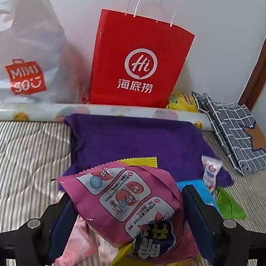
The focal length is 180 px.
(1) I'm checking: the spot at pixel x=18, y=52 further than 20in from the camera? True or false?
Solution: false
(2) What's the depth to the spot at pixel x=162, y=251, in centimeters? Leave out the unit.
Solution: 9.0
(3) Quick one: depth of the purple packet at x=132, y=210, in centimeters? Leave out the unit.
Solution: 9.4
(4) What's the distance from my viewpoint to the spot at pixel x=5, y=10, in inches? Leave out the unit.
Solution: 8.3
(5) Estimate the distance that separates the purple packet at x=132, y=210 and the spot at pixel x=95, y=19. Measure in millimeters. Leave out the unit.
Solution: 517
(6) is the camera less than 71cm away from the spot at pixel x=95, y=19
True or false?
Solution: true
